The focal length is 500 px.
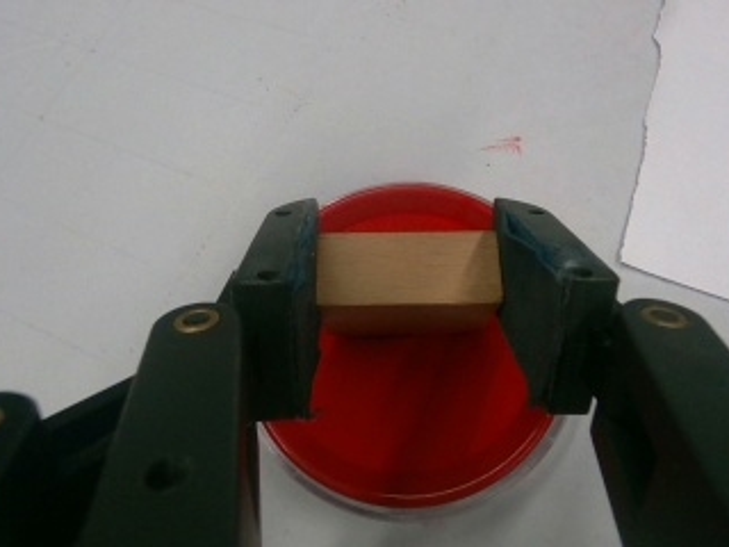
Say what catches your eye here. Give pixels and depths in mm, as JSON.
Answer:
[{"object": "small wooden block", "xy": [408, 272], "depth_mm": 91}]

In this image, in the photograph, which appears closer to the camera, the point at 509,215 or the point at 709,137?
the point at 509,215

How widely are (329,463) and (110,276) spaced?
0.087 m

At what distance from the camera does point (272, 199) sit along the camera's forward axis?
0.147m

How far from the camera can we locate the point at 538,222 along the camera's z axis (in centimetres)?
9.0

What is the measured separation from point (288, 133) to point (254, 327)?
0.310 ft

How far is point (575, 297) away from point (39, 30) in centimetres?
20.8

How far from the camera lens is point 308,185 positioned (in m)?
0.147

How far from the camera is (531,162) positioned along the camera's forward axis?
0.460 feet

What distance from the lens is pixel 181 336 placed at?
0.229ft

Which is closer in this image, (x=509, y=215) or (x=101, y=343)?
(x=509, y=215)

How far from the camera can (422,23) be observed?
16.2 cm

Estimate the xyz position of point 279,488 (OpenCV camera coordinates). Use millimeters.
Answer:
(-21, 52, 120)

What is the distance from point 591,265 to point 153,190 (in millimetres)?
129

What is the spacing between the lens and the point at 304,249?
87 mm

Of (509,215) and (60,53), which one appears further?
(60,53)

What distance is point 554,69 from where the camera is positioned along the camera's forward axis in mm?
150

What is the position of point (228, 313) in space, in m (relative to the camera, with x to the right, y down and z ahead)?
(-0.020, 0.006, 0.075)
